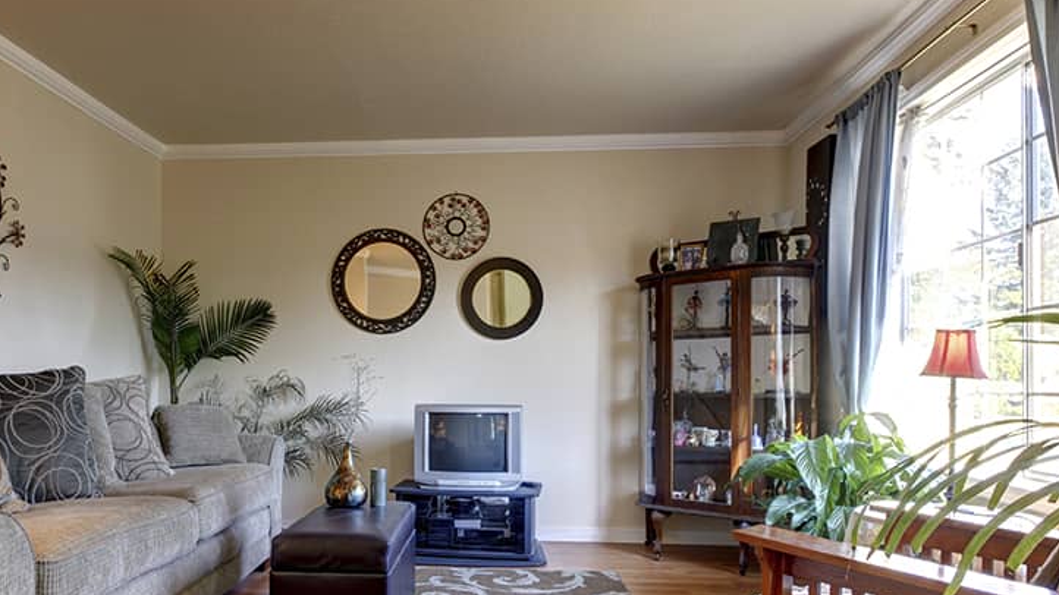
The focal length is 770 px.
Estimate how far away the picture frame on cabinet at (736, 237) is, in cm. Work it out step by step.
Edges: (706, 240), (758, 240)
True span ~ 26.2 cm
Span in the image = 758 - 706 = 52 px
Distance from the camera = focal length * true span / span in the image = 770 * 26.2 / 52 = 388.0 cm
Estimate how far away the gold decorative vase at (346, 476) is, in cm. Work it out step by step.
Edges: (346, 443), (346, 509)
True span ~ 26.3 cm
Span in the image = 509 - 443 = 66 px
Distance from the camera = focal length * true span / span in the image = 770 * 26.3 / 66 = 306.8 cm
